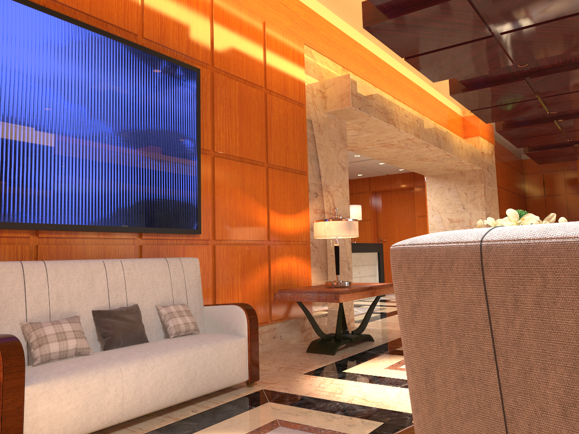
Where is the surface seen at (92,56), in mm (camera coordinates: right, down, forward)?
(-1388, -988, 3528)

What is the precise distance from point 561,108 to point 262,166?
19.9 feet

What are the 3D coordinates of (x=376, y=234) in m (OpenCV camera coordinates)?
(2.48, 1.06, 14.25)

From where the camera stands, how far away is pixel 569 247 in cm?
66

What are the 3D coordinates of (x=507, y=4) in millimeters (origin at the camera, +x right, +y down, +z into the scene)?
(2100, -1858, 4827)

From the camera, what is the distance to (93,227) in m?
3.40

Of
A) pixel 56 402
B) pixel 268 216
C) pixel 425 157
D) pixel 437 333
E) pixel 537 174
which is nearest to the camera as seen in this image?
pixel 437 333

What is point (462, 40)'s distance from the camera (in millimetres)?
5643

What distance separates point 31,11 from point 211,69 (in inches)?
67.7

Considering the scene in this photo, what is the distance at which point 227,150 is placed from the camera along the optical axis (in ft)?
15.4

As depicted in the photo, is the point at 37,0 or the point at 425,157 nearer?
the point at 37,0

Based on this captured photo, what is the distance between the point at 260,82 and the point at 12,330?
11.1 ft

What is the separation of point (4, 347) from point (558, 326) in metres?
2.35

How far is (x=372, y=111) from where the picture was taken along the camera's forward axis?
6.67m

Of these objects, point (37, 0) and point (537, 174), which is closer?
point (37, 0)

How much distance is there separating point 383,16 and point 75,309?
3992mm

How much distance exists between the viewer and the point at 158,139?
13.0 feet

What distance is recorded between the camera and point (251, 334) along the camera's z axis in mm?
3590

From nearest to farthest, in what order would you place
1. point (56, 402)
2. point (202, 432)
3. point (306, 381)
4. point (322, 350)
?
point (56, 402)
point (202, 432)
point (306, 381)
point (322, 350)

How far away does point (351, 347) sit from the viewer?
5.03 metres

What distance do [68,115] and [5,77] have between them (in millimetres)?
437

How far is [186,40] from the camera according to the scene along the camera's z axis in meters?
4.38

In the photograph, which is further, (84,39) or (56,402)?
(84,39)
